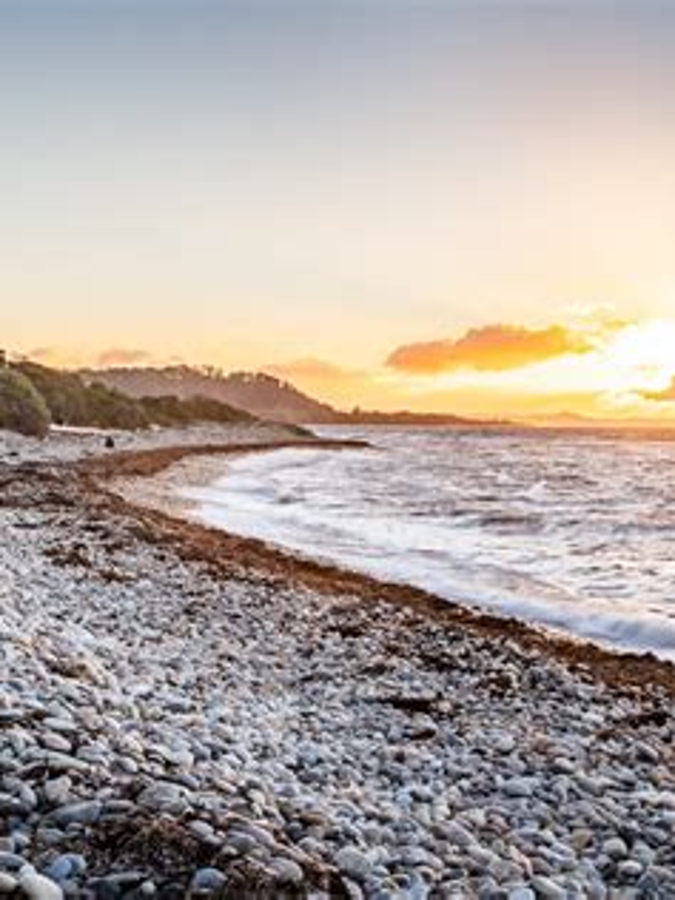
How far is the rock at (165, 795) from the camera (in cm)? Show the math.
Endpoints: (137, 796), (187, 807)
Physical size ≈ 25.2 cm
Apparent size = √((187 - 137)² + (807 - 796)²) = 51 px
Focal length ≈ 990 px
Distance from the camera = focal length · physical size / apparent size = 990 · 25.2 / 51 = 489.2 cm
